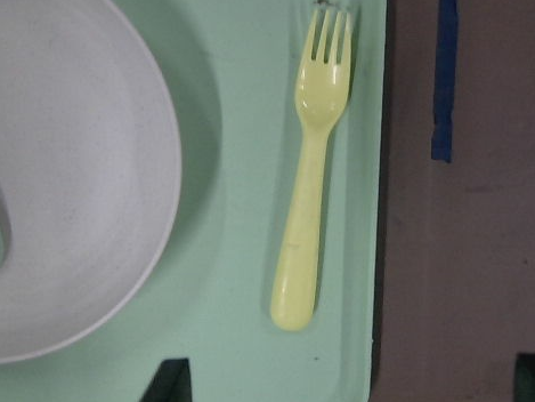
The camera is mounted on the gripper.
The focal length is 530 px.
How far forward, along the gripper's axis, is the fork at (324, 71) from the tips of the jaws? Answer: Roughly 10.1 centimetres.
